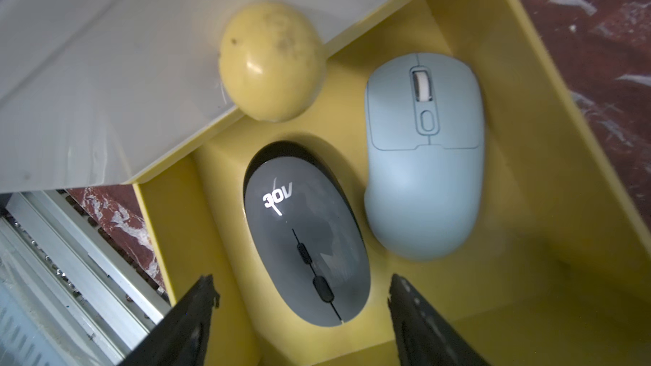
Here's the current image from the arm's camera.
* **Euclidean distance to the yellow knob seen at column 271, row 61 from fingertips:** 81 millimeters.
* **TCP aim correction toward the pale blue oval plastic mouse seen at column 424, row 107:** 61 millimeters to the right; 52 millimeters up.
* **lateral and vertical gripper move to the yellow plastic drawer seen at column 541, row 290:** 137 millimeters to the right; 39 millimeters down.
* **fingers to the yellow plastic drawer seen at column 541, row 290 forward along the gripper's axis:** 29 millimeters.
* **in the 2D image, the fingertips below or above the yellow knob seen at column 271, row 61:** Below.
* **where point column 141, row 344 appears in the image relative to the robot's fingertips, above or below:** Below.
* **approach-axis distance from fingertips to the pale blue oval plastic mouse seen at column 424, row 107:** 55 millimeters.
